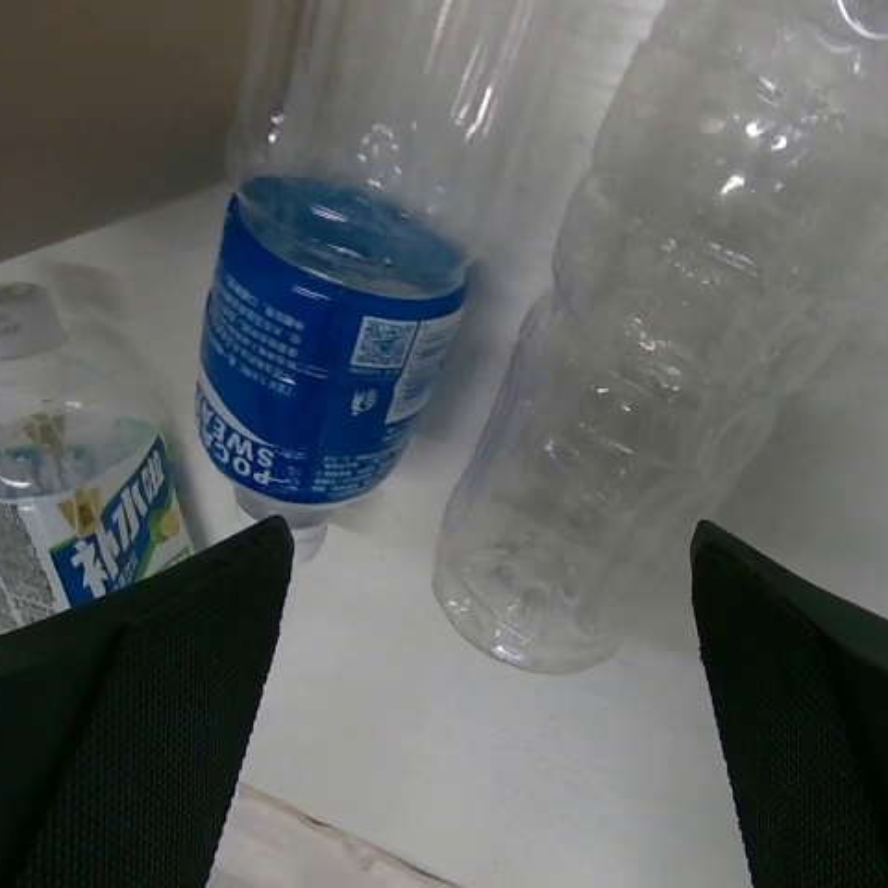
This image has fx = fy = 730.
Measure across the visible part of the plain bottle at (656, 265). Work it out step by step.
Real span ≈ 7.7 cm
Edges: (570, 208), (813, 371)
Span in pixels = √((813 − 570)² + (371 − 208)²) = 293 px
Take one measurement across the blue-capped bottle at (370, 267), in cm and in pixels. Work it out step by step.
Real span ≈ 5.8 cm
Edges: (222, 239), (464, 286)
Span in pixels = √((464 − 222)² + (286 − 239)²) = 247 px
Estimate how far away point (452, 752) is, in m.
0.32
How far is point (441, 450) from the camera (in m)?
0.24
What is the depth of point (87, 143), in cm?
15.6
